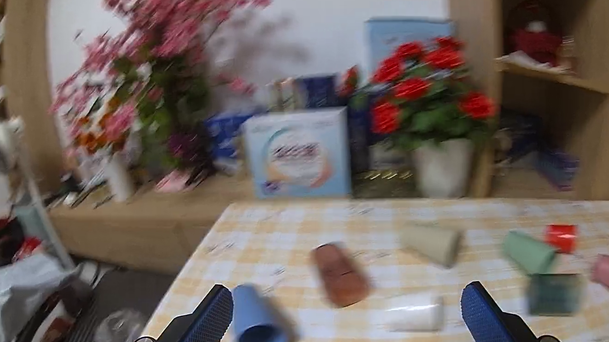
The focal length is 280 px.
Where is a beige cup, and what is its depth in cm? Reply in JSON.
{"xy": [438, 243], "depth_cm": 46.0}
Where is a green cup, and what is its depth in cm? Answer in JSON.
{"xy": [530, 254], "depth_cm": 41.1}
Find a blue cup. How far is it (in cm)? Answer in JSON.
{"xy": [261, 339], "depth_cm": 35.9}
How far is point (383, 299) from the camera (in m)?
0.431
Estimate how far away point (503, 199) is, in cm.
68.6
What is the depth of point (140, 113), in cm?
78.2
